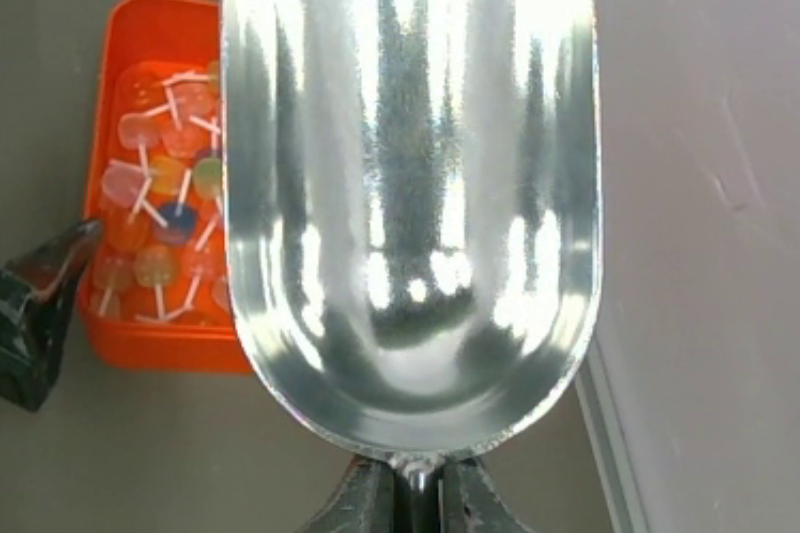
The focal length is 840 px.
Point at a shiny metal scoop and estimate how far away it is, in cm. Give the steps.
Position in the image: (411, 69)
Edge pixels: (227, 146), (595, 137)
Span in the image = √((595 - 227)² + (146 - 137)²) = 368 px
Real span ≈ 5.7 cm
Distance from the camera = focal length × real span / span in the image = 840 × 5.7 / 368 = 13.0 cm
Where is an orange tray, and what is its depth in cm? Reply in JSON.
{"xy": [159, 33], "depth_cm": 45.5}
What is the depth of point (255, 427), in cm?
43.2
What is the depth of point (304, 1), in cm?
12.2
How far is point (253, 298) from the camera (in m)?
0.129
